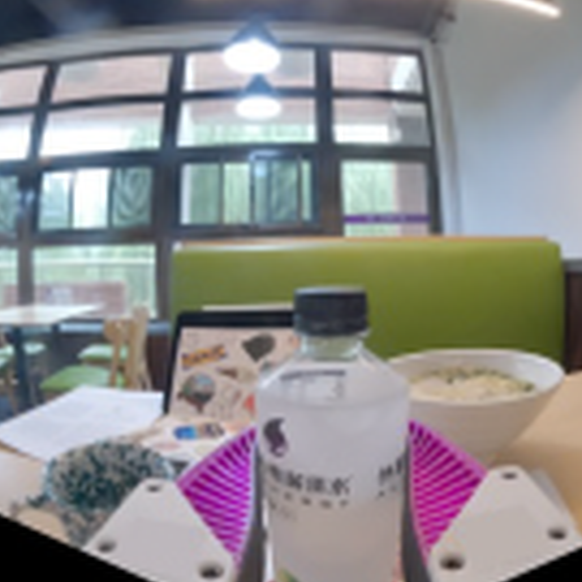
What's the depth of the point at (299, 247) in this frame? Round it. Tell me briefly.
The distance from the camera to the point at (299, 247) is 1.1 m.
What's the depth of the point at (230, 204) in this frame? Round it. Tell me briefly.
The distance from the camera to the point at (230, 204) is 3.0 m.
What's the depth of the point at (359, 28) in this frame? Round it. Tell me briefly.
The distance from the camera to the point at (359, 28) is 2.7 m.
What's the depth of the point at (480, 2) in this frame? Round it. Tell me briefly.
The distance from the camera to the point at (480, 2) is 1.7 m.
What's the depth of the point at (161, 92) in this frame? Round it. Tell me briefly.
The distance from the camera to the point at (161, 92) is 2.8 m.
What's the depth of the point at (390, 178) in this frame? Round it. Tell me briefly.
The distance from the camera to the point at (390, 178) is 3.0 m.
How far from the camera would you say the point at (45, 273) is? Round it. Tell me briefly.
The point at (45, 273) is at a depth of 2.8 m.
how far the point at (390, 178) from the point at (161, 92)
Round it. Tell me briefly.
The distance from the point at (390, 178) to the point at (161, 92) is 2.1 m.
